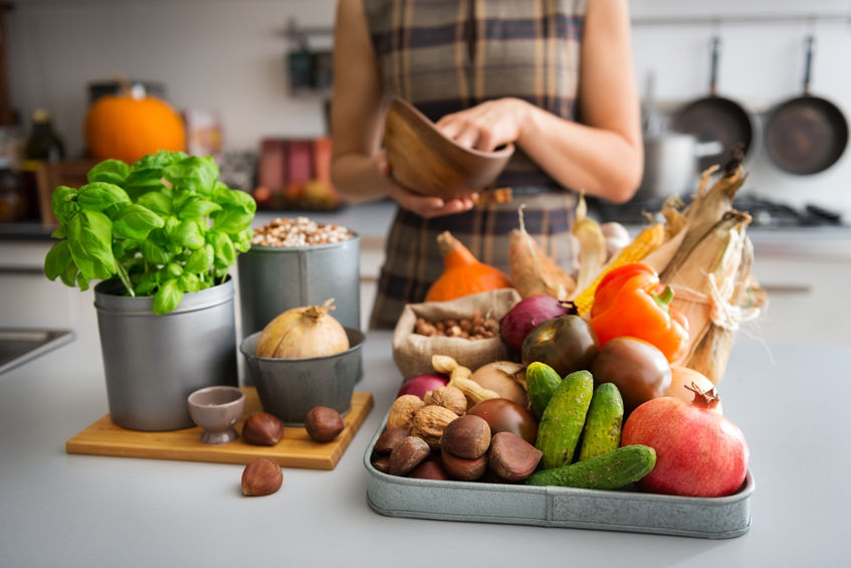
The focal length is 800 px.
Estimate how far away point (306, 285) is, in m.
0.854
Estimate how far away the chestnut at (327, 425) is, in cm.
71.3
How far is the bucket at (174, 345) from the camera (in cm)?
79.1
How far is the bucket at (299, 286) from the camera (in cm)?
92.2
